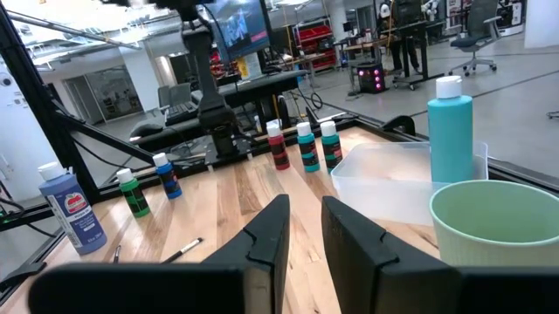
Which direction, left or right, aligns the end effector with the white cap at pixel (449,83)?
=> right
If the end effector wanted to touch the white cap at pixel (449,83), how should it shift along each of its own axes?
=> right 17.7cm, up 2.5cm, forward 22.9cm
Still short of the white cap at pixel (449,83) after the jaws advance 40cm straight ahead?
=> no
